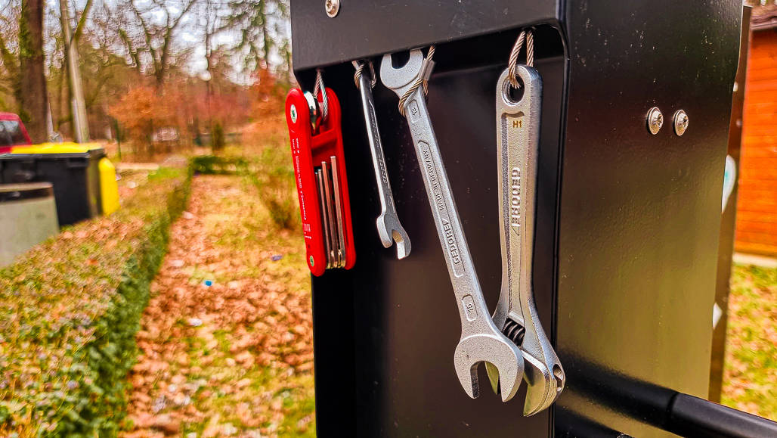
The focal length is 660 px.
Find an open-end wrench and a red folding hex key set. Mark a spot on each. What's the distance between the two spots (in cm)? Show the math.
Open-end wrench: pixel (452, 243), depth ≈ 31.8 cm
Red folding hex key set: pixel (320, 179), depth ≈ 37.4 cm
Difference in the image plane ≈ 7.8 cm
Depth difference = 37.4 − 31.8 = 5.6 cm
Total distance = √(difference in the image plane² + depth difference²) = √(7.8² + 5.6²) = 9.6 cm
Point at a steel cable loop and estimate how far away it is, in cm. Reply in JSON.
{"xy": [417, 83], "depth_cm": 32.8}
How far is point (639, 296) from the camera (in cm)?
34.1
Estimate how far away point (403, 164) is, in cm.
36.6
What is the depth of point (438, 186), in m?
0.322
